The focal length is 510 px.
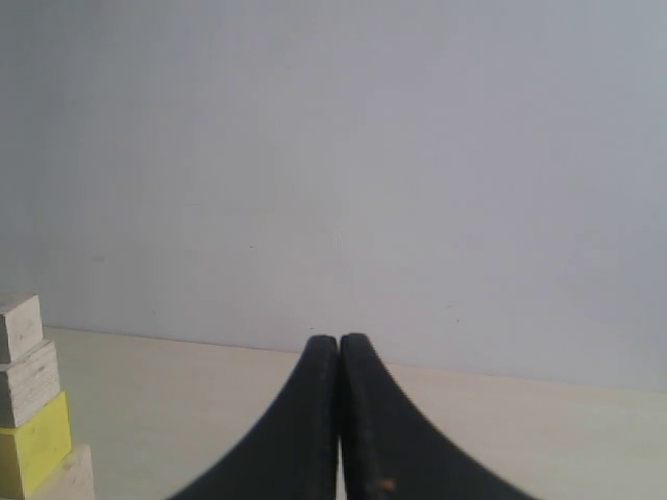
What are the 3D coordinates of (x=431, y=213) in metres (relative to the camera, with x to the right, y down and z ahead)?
(0.137, -0.024, 0.701)

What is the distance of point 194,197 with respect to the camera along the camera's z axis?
2.449 ft

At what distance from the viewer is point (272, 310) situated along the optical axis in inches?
30.65

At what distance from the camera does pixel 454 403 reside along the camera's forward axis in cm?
68.0

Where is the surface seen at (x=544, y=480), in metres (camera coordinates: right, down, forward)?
(0.227, 0.267, 0.553)

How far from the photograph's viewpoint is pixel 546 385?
0.73 metres

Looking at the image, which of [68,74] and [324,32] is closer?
[324,32]

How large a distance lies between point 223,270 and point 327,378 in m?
0.70

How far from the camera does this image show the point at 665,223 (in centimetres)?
66.0

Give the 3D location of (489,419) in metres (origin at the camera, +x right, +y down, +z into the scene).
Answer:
(0.198, 0.237, 0.651)

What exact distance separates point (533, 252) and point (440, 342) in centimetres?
18.3

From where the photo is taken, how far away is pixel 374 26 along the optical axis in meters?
0.65

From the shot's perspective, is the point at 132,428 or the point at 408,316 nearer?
the point at 132,428

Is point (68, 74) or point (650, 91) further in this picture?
point (68, 74)

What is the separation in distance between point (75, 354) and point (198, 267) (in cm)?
21.9

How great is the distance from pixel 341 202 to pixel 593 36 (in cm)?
36.7

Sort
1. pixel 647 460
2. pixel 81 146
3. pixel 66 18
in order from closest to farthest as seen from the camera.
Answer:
pixel 647 460
pixel 66 18
pixel 81 146

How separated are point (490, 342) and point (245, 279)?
369 millimetres

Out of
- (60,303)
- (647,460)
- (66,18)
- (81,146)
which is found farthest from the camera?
(60,303)

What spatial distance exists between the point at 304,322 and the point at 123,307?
0.29 metres

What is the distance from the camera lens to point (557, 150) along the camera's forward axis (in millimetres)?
656

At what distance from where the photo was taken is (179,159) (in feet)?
2.41

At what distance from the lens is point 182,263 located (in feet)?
2.55
